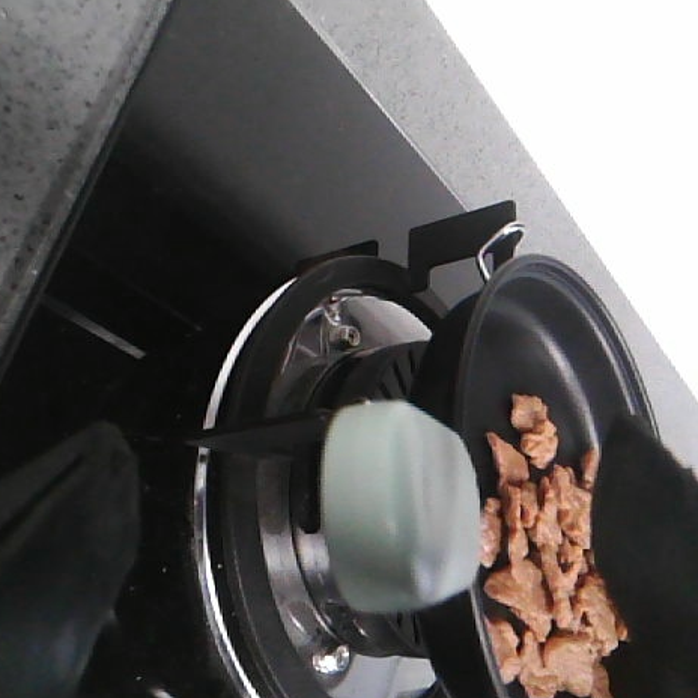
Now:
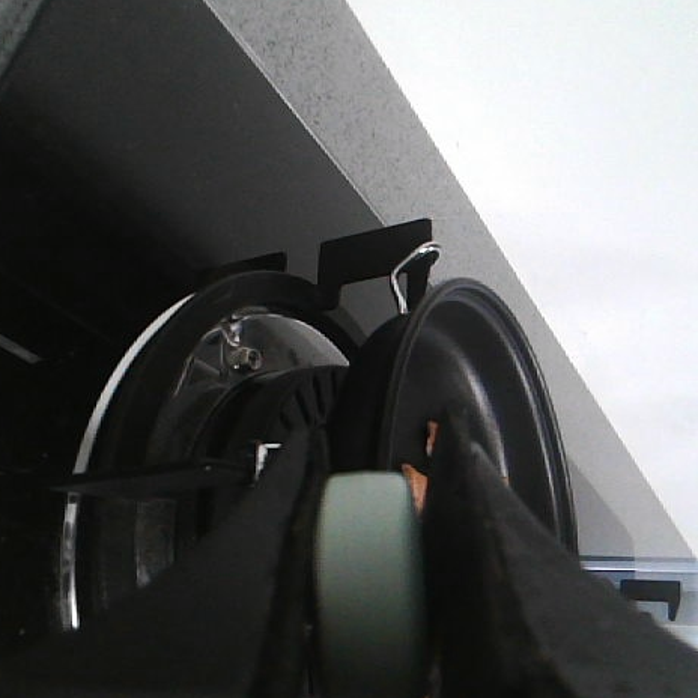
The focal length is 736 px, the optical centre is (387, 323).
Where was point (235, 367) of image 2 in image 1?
[336, 344]
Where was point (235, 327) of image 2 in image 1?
[335, 307]
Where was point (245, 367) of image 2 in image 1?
[345, 344]
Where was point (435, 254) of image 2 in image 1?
[519, 234]
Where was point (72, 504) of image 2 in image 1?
[202, 462]
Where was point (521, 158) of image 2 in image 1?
[603, 143]
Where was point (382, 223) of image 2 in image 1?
[466, 209]
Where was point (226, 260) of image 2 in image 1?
[324, 248]
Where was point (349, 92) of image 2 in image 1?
[432, 87]
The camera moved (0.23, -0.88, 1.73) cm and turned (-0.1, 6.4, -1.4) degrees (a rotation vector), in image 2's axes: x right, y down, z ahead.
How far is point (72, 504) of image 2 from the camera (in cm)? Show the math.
In image 1: (202, 462)
Lens distortion: small
With the camera's turn undone = (202, 462) rotated by (0.1, -6.4, 1.4) degrees = (108, 460)
Disparity in y = 460 − 504 = -44 px
Pixels from centre = 460 − 323 = 137 px
Depth = (focal length × move down − pixels from centre × move ahead) / disparity = (736 × (-0.88) − 137 × 1.73) / (-44) = (-647.68 − 237.01) / (-44) = -884.69 / (-44) = 20.1 cm
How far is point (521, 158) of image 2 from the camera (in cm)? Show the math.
In image 1: (603, 143)
Lens distortion: small
With the camera's turn undone = (603, 143) rotated by (0.1, -6.4, 1.4) degrees = (520, 151)
Disparity in y = 151 − 158 = -7 px, too small to triangulate
Estimated depth ≈ 46.9 cm
